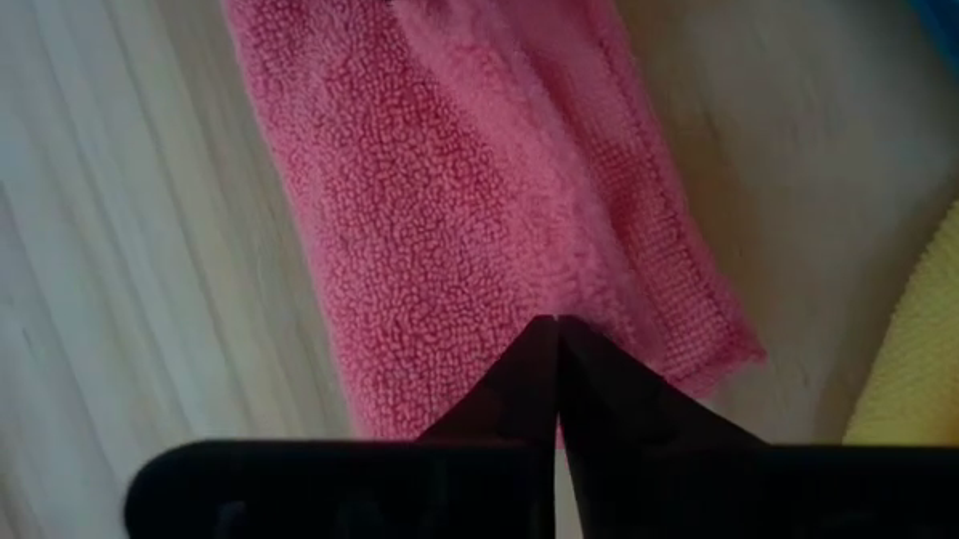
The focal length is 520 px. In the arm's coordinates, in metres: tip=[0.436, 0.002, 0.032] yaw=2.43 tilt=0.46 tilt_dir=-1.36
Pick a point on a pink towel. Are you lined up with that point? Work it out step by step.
Pink towel: at (499, 202)
Where the gripper would land: (605, 313)
Error right in the image ~ -0.018 m
Error up in the image ~ 0.030 m
Image right, in the arm's axes = (cos(yaw), sin(yaw)) = (cos(2.43), sin(2.43)) = (-0.757, 0.653)
Image up, in the arm's axes = (-sin(yaw), cos(yaw)) = (-0.653, -0.757)
Move = error right * image right + error up * image up = -0.018 * (-0.757, 0.653) + 0.030 * (-0.653, -0.757) = (-0.006, -0.034) m
Goal = tip + move = (0.436, 0.002) + (-0.006, -0.034) = (0.430, -0.032) m
Distance to move = sqrt((-0.006)**2 + (-0.034)**2) = 0.035 m
Lined up (within 0.02 m)? 0.035 >= 0.02, so no
